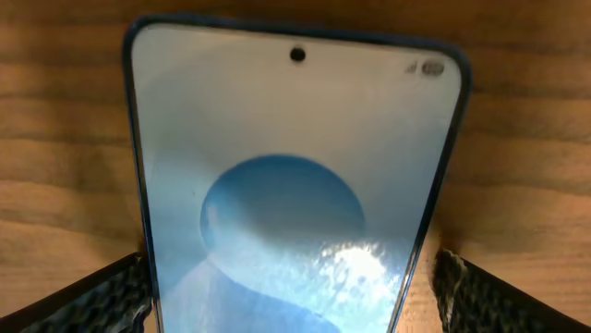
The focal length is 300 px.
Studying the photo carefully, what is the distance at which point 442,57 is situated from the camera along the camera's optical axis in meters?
0.07

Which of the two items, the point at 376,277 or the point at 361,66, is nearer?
the point at 361,66

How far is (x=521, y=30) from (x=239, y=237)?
82mm

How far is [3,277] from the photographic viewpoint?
0.09 meters

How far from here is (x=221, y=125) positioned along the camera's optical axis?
0.07 meters

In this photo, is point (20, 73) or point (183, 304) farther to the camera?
point (183, 304)

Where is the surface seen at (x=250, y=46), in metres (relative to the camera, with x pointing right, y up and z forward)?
(-0.010, 0.025, 0.063)

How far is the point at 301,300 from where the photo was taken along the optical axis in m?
0.09

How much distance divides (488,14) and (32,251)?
5.34 inches

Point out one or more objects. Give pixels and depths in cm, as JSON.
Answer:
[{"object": "phone", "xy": [295, 185], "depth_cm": 7.5}]

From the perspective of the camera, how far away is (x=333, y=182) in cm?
7.5

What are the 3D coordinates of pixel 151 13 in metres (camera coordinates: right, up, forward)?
(-0.031, 0.033, 0.064)

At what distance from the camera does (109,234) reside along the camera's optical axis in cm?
8.6

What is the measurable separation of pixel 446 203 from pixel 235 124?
2.35 inches

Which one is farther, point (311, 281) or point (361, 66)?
point (311, 281)

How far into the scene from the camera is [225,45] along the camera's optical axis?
0.06 metres

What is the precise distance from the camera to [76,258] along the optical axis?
9.0 cm

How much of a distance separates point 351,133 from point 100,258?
0.272 ft
